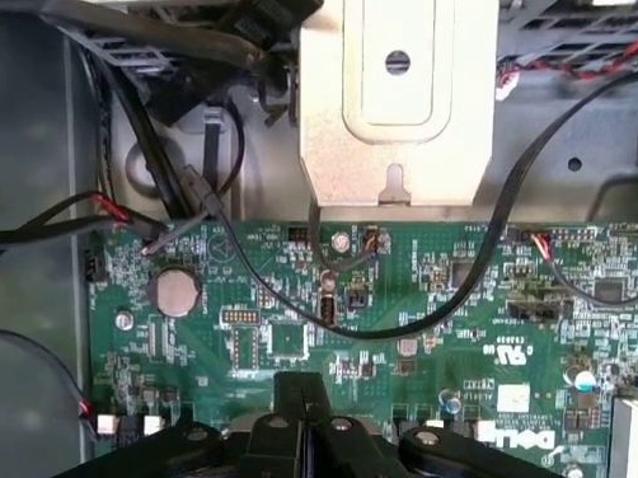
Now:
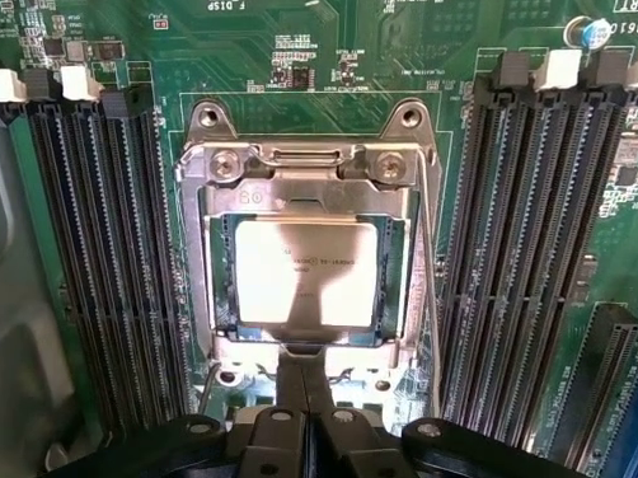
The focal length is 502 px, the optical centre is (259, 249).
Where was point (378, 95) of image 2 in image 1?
hidden
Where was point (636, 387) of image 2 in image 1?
out of view
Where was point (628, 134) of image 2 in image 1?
hidden
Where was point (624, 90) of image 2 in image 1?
[473, 438]
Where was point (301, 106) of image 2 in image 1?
hidden
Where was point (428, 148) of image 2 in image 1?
hidden
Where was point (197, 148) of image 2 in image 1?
hidden
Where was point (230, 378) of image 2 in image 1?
out of view
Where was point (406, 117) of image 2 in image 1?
hidden
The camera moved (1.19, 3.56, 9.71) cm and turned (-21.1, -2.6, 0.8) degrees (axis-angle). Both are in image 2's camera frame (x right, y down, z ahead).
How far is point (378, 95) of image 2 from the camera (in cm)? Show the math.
Same point in image 1: hidden, so can't triangulate
Depth by eye ≈ 13.6 cm
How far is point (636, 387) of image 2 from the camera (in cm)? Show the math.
Same point in image 1: out of view, so can't triangulate
Depth by eye ≈ 16.8 cm
